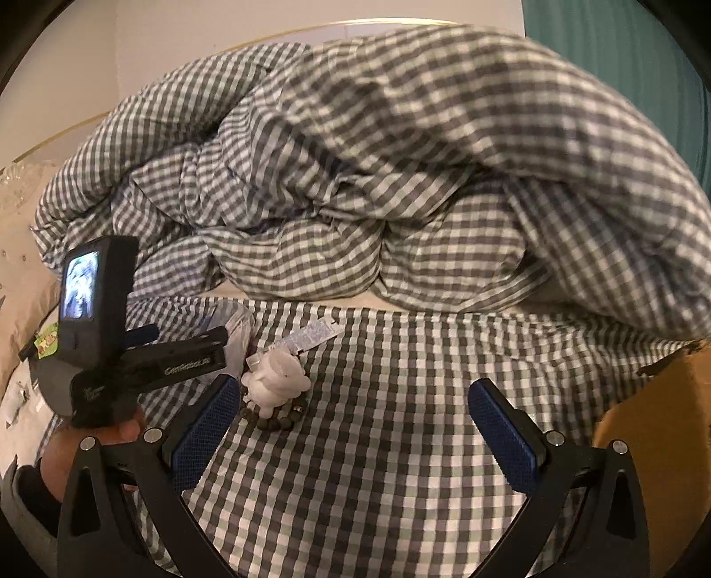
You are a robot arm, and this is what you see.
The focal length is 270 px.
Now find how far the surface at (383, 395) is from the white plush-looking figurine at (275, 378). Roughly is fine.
approx. 4 in
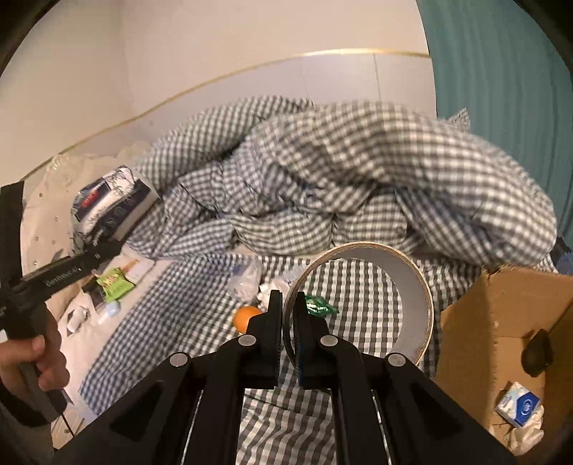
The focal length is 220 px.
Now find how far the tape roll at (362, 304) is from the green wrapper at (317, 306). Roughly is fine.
approx. 3 in
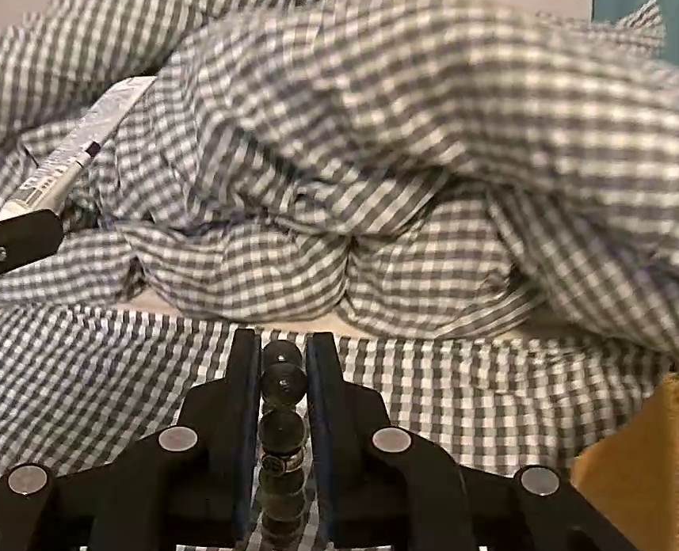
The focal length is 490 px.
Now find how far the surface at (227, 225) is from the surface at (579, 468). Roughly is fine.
approx. 17 in
